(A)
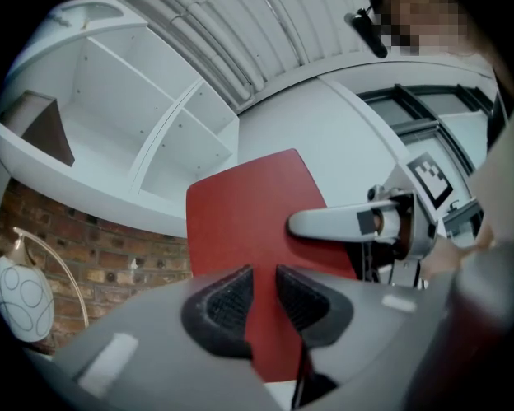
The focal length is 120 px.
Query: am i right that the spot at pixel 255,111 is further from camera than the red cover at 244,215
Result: Yes.
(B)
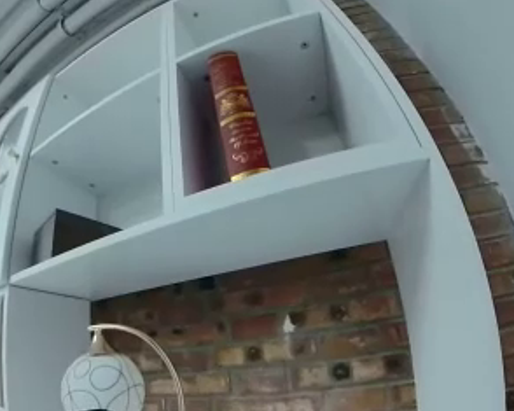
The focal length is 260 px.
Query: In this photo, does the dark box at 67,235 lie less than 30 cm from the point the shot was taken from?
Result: No.
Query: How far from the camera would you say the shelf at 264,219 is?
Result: Roughly 34.6 cm.
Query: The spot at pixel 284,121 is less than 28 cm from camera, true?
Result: No.
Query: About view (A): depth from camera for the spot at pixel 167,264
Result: Roughly 41.7 cm.
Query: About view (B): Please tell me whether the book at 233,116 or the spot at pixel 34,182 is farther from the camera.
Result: The spot at pixel 34,182.
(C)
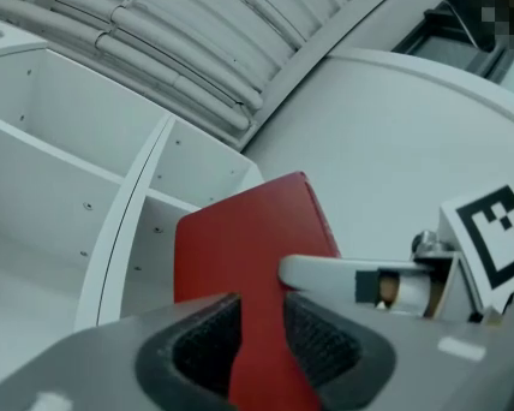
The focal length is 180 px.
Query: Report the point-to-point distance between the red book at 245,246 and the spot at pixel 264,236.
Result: Roughly 2.1 cm.
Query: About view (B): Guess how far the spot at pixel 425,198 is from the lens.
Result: Roughly 29.4 cm.
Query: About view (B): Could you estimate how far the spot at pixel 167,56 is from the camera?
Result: Roughly 48.4 cm.
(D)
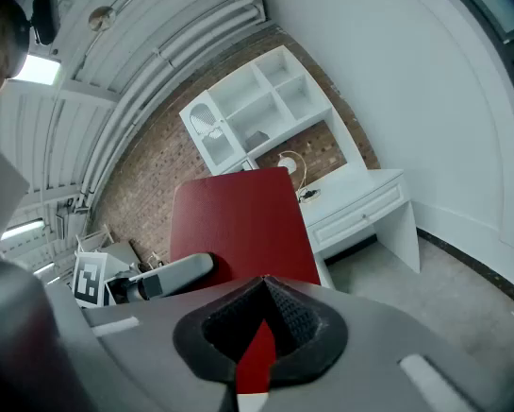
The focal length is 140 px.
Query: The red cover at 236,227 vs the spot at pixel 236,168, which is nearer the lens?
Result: The red cover at 236,227.
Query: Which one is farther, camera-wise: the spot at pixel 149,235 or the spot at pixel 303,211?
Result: The spot at pixel 149,235.
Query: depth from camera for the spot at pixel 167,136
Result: Roughly 143.9 cm.
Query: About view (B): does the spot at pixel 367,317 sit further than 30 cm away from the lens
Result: Yes.
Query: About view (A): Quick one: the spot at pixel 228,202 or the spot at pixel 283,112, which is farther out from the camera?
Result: The spot at pixel 283,112.
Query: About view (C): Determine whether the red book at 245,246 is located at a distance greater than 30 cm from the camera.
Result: No.
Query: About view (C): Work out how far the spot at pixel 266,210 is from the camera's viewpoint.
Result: Roughly 17.7 cm.
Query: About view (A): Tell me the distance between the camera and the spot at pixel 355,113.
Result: Roughly 58.6 cm.
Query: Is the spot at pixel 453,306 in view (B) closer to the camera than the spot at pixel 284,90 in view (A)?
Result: Yes.
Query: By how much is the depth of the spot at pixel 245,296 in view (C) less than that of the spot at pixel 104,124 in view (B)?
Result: 38.4 cm.
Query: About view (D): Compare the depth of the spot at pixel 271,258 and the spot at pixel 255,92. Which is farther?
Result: The spot at pixel 255,92.
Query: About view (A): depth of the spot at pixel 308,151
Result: Roughly 70.0 cm.
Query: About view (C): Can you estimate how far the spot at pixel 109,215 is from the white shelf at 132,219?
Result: Roughly 2.4 cm.
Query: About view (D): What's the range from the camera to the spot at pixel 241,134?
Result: Roughly 119.5 cm.
